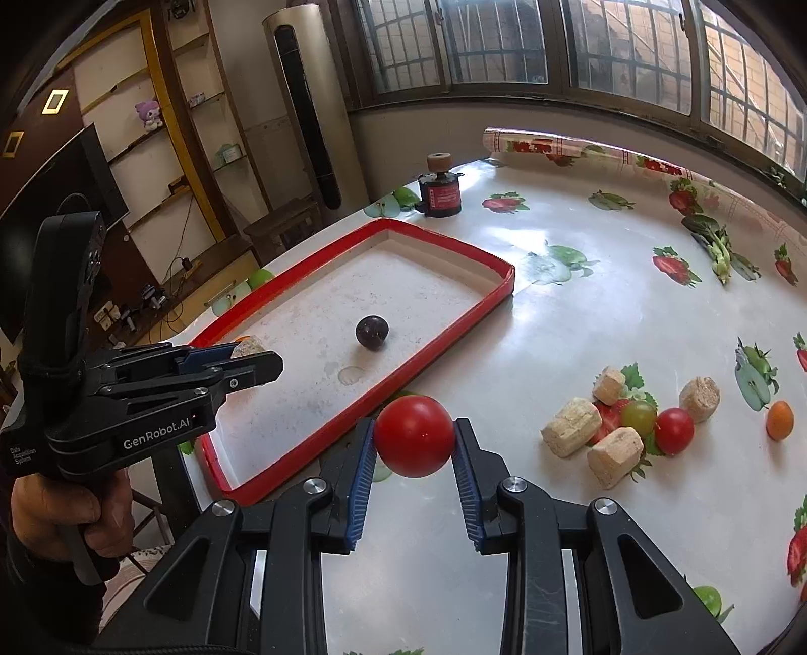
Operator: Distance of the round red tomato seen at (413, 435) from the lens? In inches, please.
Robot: 4.0 in
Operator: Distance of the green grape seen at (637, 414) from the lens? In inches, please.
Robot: 6.4 in
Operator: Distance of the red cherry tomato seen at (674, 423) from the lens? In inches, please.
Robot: 5.7 in
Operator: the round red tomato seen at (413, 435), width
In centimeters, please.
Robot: 2.9 cm
